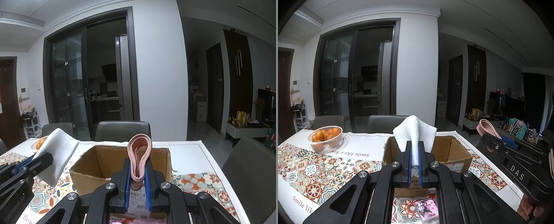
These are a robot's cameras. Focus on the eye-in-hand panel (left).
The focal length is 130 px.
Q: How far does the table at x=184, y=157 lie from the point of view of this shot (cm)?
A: 51.9 cm
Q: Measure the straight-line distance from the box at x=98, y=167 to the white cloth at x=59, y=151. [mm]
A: 264 mm
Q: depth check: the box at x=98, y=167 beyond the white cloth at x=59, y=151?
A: yes
